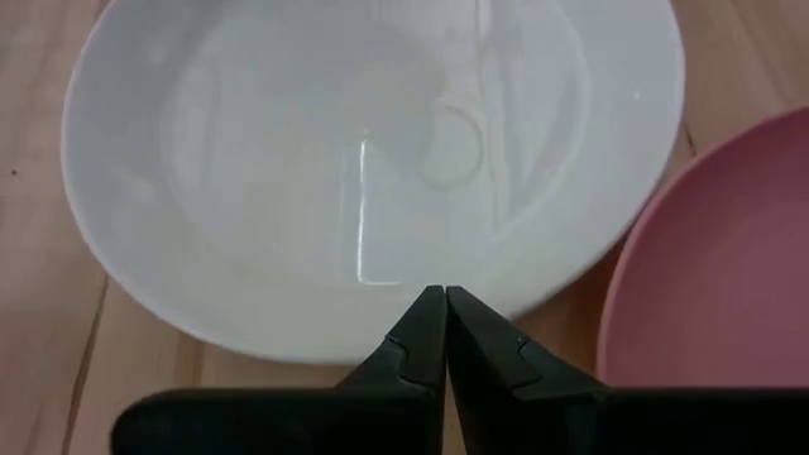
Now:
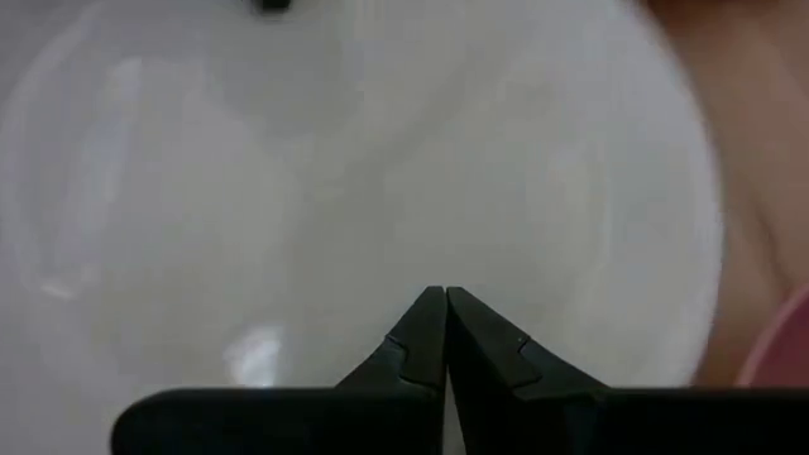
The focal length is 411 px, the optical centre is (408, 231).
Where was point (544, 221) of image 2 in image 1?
[489, 155]
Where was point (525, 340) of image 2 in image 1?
on the gripper
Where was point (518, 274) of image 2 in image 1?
[467, 197]
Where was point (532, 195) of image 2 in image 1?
[481, 133]
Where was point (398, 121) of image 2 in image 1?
[370, 72]
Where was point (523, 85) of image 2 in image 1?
[476, 40]
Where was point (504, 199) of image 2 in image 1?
[458, 137]
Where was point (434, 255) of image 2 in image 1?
[399, 183]
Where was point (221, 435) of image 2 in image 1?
on the gripper
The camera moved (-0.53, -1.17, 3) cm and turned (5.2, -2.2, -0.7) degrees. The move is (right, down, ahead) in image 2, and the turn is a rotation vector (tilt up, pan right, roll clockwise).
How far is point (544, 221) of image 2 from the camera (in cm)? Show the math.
Same point in image 1: (489, 155)
Lens distortion: small
With the camera's turn undone = (489, 155) rotated by (-5.2, 2.2, 0.7) degrees = (505, 194)
Shift in x = 505 - 544 = -39 px
Pixels from centre = 505 - 408 = 97 px
Depth = (focal length * move right - pixels from centre * move ahead) / shift = (411 * (-0.53) - 97 * 3) / (-39) = (-217.83 - 291) / (-39) = -508.83 / (-39) = 13.0 cm
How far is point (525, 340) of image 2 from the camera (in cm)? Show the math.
Same point in image 1: it moves with the camera, so can't triangulate
Depth by eye ≈ 7.3 cm
